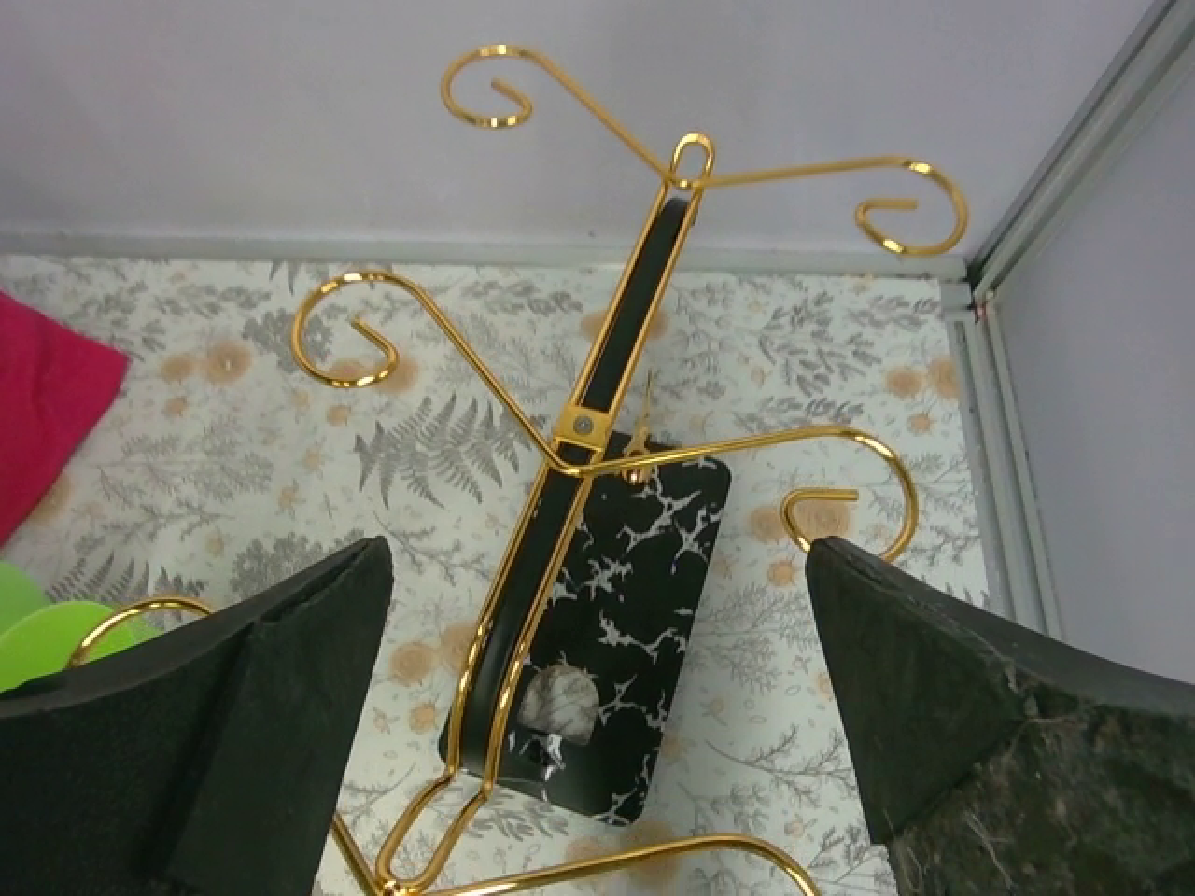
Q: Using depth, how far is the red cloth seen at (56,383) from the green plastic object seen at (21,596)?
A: It's about 24.7 cm.
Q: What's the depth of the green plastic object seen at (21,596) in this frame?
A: That's 41.5 cm.
